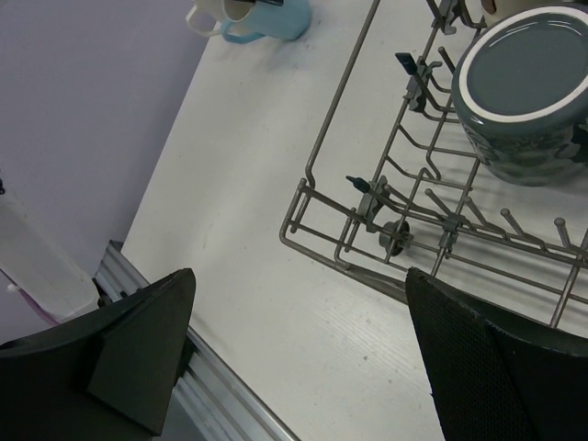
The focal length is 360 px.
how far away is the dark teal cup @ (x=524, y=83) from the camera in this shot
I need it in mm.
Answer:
200 millimetres.
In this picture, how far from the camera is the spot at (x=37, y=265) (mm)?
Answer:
414 millimetres.
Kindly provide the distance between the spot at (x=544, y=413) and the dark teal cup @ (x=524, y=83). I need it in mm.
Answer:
197 millimetres.
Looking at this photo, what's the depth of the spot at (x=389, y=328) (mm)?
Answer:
353 millimetres.
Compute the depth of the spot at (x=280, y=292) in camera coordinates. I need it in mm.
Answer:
450 millimetres.
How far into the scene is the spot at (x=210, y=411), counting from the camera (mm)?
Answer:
467 millimetres.
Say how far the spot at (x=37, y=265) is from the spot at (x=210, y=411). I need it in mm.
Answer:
276 millimetres.
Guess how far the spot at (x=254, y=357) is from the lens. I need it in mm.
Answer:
450 millimetres.
